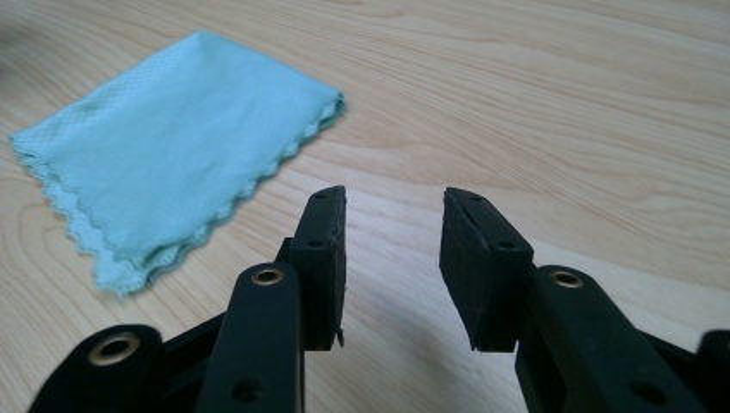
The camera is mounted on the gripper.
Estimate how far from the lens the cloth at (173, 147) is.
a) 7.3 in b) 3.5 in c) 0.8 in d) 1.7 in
a
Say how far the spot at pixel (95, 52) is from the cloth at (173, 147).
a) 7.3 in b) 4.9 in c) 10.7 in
b
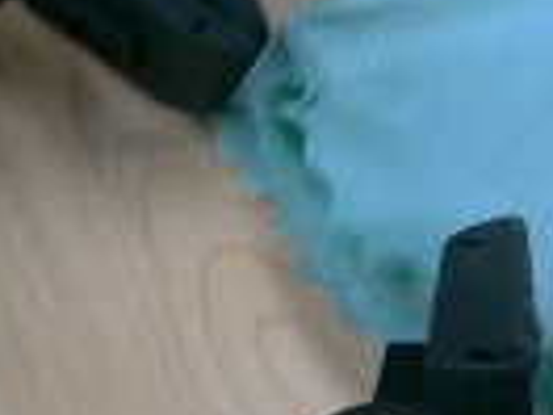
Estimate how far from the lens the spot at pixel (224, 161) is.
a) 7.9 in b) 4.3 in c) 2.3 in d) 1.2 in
a
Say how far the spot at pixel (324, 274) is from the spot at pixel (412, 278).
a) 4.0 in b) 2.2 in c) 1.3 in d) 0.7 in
d
